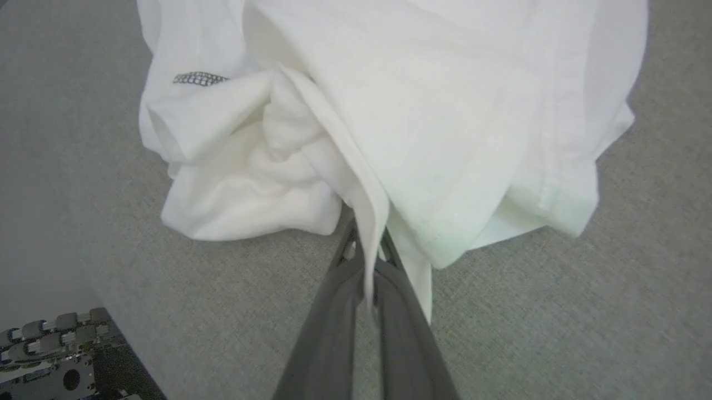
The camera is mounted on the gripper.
Operator: does point x=89, y=43 sit further than 0.11 m away from the lens
Robot: Yep.
Operator: I want to know how far point x=240, y=355 is from the camera.
Robot: 0.135 m from the camera.
Operator: Estimate the camera's range to point x=201, y=259.
Robot: That's 0.148 m.
